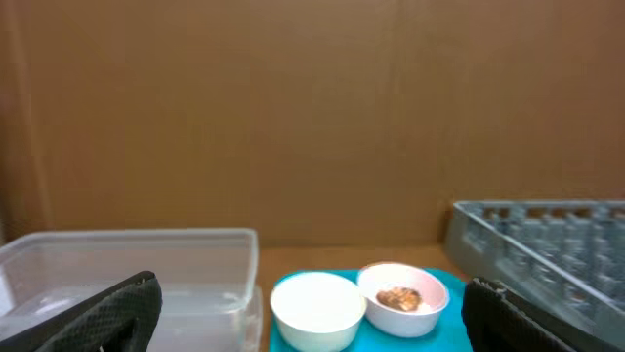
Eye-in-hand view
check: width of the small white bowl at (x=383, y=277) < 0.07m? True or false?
false
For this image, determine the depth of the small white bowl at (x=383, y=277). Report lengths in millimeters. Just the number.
482
